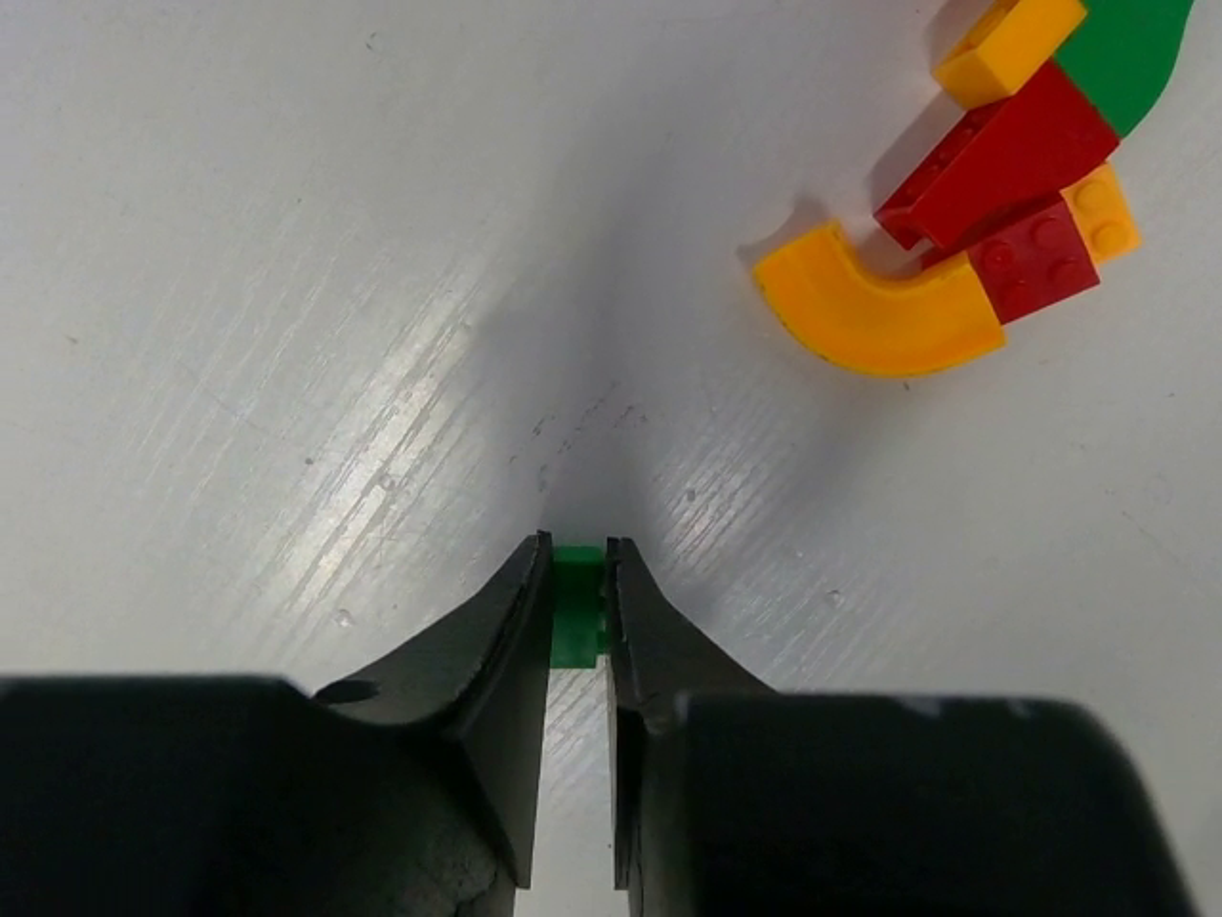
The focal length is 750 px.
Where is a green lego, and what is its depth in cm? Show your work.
Position in the image: (577, 623)
Edge pixels: (578, 547), (578, 669)
Size in the image = 669 - 547 = 122 px
Actual size ≈ 2.4 cm
Distance = focal length × actual size / size in the image = 750 × 2.4 / 122 = 14.8 cm
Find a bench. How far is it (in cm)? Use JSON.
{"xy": [287, 287], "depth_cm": 13.5}
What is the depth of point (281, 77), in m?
0.12
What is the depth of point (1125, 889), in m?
0.03
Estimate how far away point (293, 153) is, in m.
0.13
